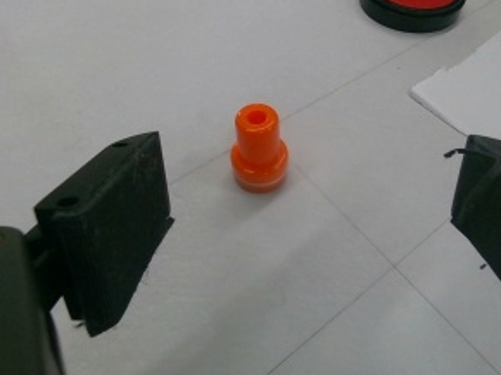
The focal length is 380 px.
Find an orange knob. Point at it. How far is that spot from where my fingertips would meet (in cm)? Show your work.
Where the fingertips would meet: pixel (303, 174), depth: about 10.8 cm
Orange knob: pixel (260, 152), depth: about 15.4 cm
Forward = object depth - fingertip depth = 15.4 - 10.8 = 4.6 cm
Right of the fingertips: about -1.6 cm
Down from the fingertips: about -1.1 cm
Total distance = sqrt(forward^2 + right^2 + down^2) = sqrt(4.6^2 + (-1.6)^2 + (-1.1)^2) = 5.0 cm
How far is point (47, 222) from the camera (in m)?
0.068
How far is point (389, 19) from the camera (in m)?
0.237
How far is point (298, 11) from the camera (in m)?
0.248
